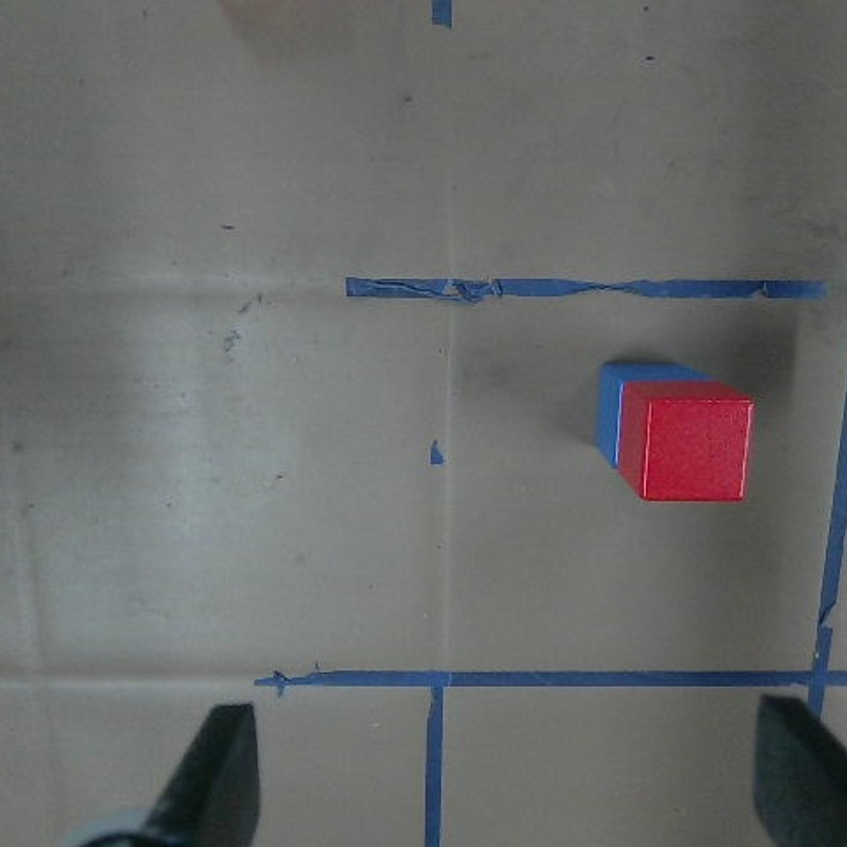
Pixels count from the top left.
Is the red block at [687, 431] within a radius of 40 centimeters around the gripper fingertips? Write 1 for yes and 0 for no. 1
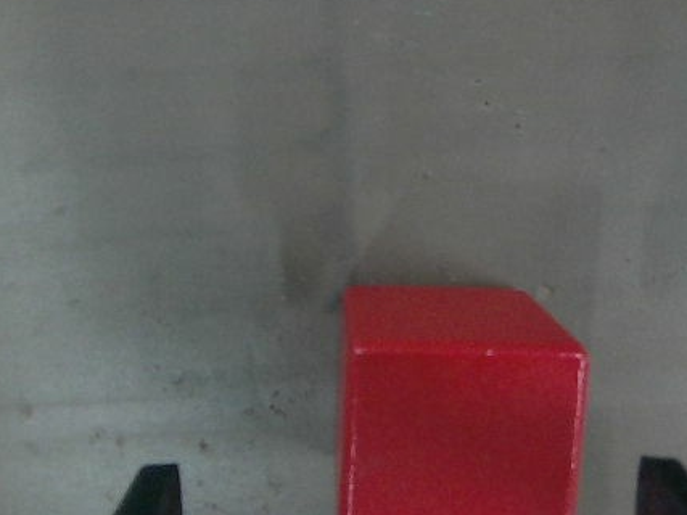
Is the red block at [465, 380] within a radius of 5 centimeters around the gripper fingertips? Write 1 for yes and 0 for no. 1
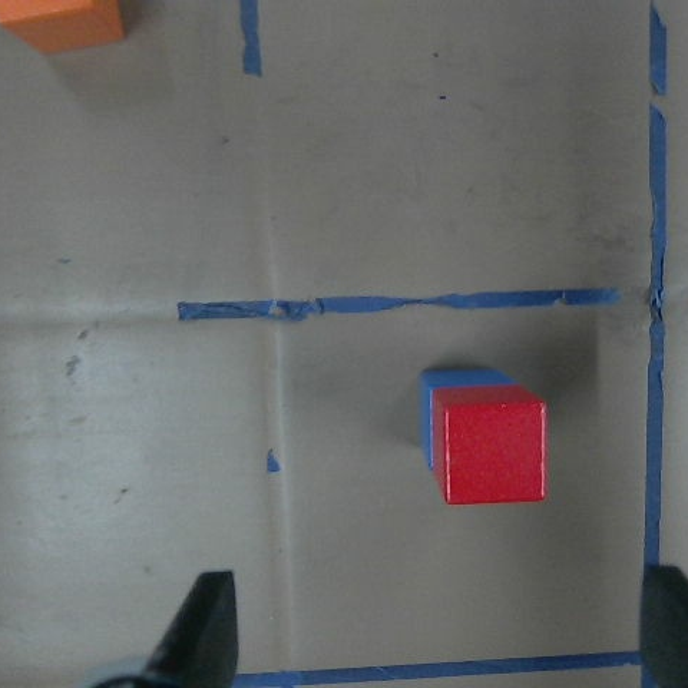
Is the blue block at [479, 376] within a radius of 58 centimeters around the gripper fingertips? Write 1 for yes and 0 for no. 1
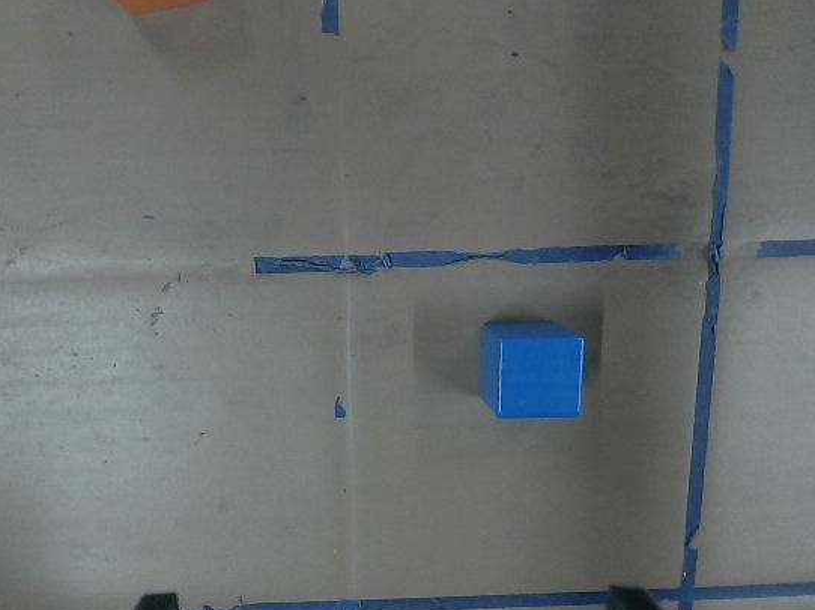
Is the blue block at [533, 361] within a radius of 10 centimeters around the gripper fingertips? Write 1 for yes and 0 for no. 0
